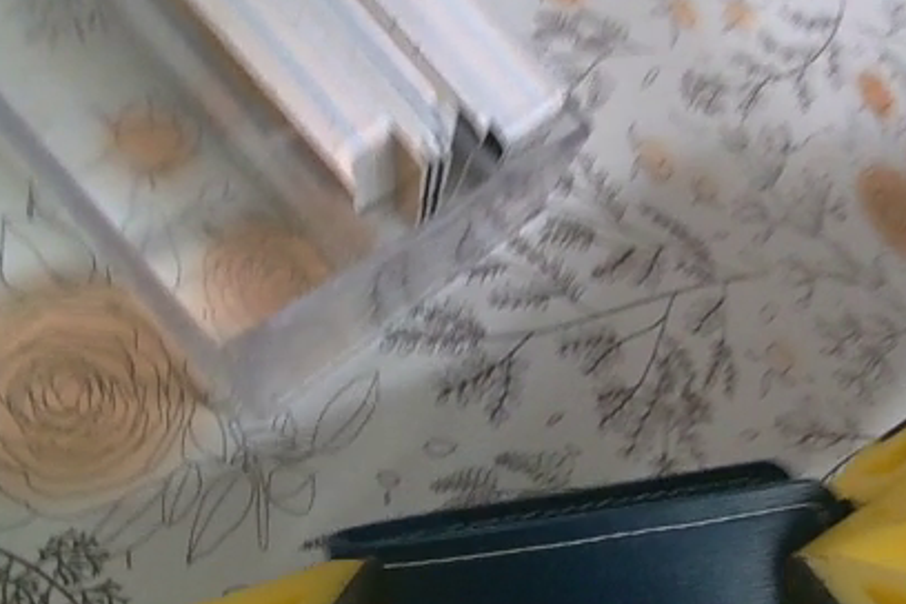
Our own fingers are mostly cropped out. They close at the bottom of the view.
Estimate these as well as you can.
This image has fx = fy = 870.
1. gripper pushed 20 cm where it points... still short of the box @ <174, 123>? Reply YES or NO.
NO
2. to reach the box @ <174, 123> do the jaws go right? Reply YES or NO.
NO
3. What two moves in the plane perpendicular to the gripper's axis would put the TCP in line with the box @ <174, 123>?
8.6 cm left, 2.2 cm up
